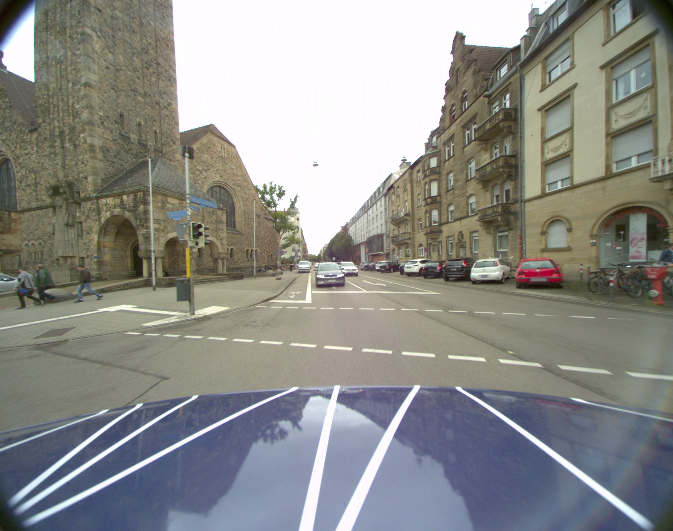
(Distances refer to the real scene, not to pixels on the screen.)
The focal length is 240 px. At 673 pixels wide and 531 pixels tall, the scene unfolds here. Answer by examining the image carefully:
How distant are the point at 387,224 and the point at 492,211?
31518mm

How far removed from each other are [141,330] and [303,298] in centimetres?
640

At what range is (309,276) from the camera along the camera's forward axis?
2916 cm

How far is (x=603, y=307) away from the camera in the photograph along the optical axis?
7614mm

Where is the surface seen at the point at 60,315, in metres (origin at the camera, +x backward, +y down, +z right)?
(-8.87, 1.77, -10.39)

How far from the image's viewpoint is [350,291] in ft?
45.5

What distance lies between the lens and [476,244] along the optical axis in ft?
77.7

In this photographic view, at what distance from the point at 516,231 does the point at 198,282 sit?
81.4 ft

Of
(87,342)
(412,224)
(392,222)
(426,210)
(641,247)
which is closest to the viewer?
(87,342)

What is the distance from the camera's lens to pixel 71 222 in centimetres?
1789

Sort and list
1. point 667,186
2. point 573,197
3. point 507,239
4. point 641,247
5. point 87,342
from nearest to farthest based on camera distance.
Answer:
1. point 87,342
2. point 667,186
3. point 641,247
4. point 573,197
5. point 507,239

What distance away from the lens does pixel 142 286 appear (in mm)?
15490

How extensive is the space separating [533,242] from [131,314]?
77.1ft

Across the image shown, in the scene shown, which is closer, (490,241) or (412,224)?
(490,241)

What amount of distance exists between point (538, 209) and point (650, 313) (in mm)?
12292

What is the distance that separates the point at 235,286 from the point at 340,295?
927 cm

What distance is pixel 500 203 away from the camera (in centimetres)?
1976

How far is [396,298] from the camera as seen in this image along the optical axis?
35.2ft

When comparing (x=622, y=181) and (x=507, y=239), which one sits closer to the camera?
(x=622, y=181)

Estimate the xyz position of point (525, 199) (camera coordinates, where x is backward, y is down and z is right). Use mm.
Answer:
(-17393, -5058, 13847)

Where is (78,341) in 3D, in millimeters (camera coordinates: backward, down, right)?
(-6114, 1893, -6713)

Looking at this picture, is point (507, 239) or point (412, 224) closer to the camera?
point (507, 239)

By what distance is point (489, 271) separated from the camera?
13617 mm
